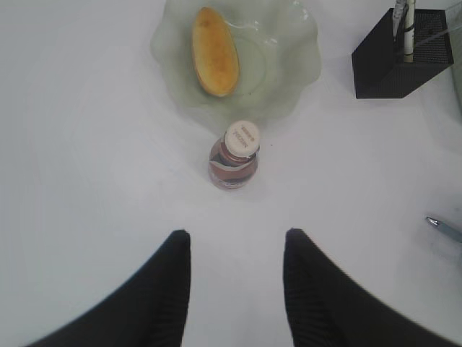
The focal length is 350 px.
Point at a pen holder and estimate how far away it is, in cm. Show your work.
Location: (393, 69)
Edge pixels: (352, 53), (451, 53)
Size in pixels = 451 - 352 = 99 px
Physical size ≈ 12.8 cm
Distance from the camera = focal length × physical size / size in pixels = 350 × 12.8 / 99 = 45.3 cm
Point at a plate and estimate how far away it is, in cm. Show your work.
Location: (292, 65)
Edge pixels: (159, 67), (320, 67)
Size in pixels = 320 - 159 = 161 px
Physical size ≈ 20.6 cm
Distance from the camera = focal length × physical size / size in pixels = 350 × 20.6 / 161 = 44.8 cm
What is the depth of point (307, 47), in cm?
47.5
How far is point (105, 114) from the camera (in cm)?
47.8
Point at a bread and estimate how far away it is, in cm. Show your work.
Location: (214, 50)
Edge pixels: (192, 56), (234, 47)
Size in pixels = √((234 - 192)² + (56 - 47)²) = 43 px
Physical size ≈ 5.5 cm
Distance from the camera = focal length × physical size / size in pixels = 350 × 5.5 / 43 = 44.8 cm
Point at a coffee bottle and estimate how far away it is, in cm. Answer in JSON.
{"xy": [234, 153], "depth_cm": 32.2}
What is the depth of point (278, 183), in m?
0.478
